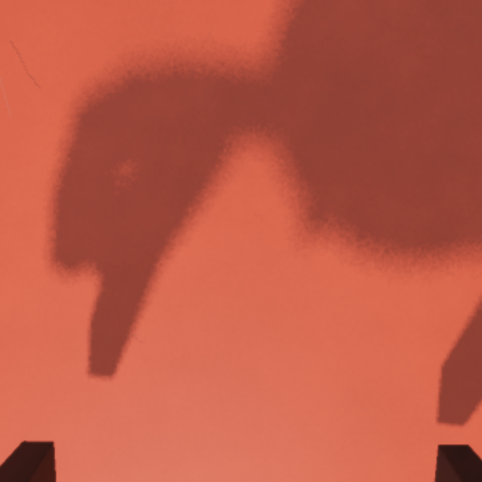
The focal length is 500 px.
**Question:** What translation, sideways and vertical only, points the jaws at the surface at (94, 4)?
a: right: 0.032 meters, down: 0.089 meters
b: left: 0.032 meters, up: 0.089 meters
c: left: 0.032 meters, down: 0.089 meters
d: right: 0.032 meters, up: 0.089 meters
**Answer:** b

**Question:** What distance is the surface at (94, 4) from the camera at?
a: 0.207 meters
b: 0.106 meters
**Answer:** b

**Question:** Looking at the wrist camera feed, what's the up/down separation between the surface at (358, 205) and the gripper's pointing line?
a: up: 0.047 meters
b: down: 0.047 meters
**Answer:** a

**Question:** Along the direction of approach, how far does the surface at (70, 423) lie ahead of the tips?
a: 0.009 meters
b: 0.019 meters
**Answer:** b

